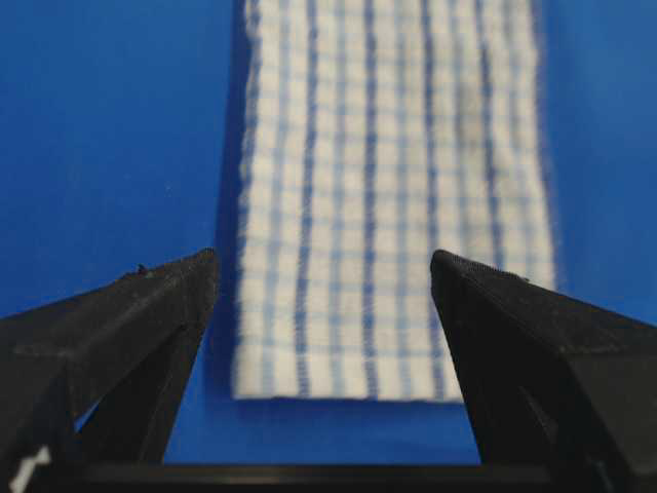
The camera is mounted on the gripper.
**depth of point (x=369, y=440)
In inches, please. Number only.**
10.1

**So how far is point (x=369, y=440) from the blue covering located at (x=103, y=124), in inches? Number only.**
6.8

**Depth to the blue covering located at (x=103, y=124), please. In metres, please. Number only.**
0.282

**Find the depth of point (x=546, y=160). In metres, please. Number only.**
0.301

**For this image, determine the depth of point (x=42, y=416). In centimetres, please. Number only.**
9.0

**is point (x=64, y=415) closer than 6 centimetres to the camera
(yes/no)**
no

